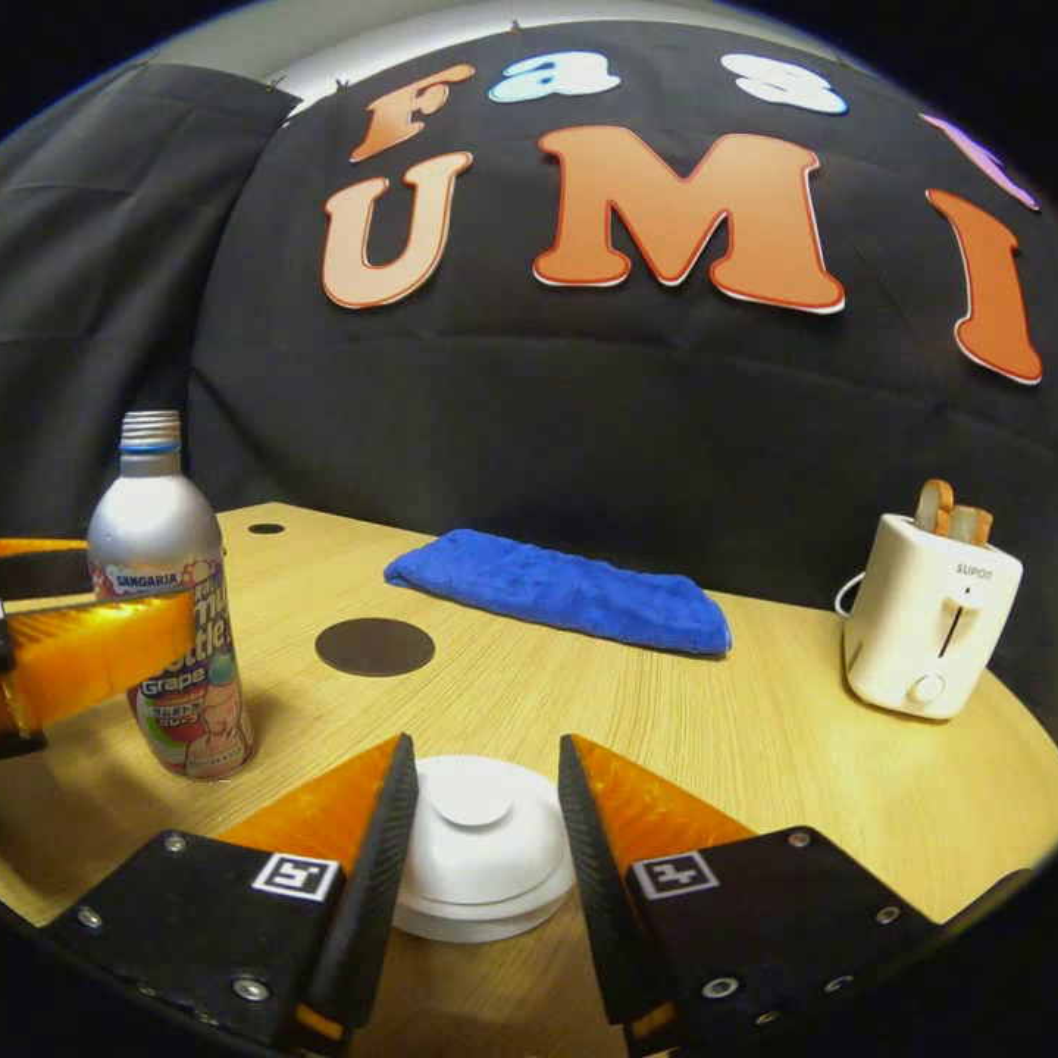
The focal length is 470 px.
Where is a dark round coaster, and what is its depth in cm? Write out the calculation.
Location: (373, 648)
Edges: (315, 647), (434, 647)
Apparent span = 434 − 315 = 119 px
Physical span ≈ 9.4 cm
Depth = focal length × physical span / apparent span = 470 × 9.4 / 119 = 37.1 cm
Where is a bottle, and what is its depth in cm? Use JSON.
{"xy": [157, 523], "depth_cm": 14.9}
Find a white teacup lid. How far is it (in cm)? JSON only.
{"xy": [479, 844], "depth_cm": 11.1}
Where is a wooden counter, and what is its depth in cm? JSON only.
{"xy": [656, 736], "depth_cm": 25.6}
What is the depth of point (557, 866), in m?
0.109
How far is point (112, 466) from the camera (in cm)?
64.5
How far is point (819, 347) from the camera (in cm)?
34.2
